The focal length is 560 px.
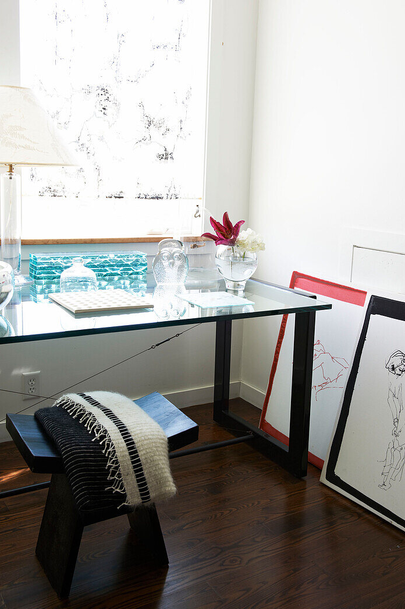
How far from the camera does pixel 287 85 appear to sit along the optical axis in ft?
8.78

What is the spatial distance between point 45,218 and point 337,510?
1712 mm

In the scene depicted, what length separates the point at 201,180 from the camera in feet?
9.36

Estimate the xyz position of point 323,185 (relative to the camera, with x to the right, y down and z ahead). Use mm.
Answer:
(540, -531, 2512)

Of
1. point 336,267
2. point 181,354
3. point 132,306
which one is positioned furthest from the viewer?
point 181,354

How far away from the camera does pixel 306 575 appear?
5.72ft

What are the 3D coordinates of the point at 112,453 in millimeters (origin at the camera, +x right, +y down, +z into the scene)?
(-244, 405, 1526)

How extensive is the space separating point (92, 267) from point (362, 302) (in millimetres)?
1098

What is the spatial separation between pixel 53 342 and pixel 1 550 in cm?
96

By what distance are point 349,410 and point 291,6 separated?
1.87 m

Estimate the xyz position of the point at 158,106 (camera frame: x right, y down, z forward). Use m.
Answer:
(-0.21, -0.95, 2.68)

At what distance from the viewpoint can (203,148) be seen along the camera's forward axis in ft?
9.22

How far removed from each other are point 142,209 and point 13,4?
101 centimetres

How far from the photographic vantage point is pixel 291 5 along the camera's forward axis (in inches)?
103

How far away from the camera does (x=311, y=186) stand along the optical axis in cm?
258

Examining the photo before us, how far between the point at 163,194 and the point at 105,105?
501 millimetres

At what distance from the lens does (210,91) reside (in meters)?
2.74

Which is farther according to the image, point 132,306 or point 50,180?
point 50,180

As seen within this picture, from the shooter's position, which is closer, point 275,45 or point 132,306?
point 132,306

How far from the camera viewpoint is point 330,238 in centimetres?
250

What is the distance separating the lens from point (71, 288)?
80.7 inches

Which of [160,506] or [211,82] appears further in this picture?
[211,82]

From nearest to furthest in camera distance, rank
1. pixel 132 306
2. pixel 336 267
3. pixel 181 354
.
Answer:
pixel 132 306
pixel 336 267
pixel 181 354
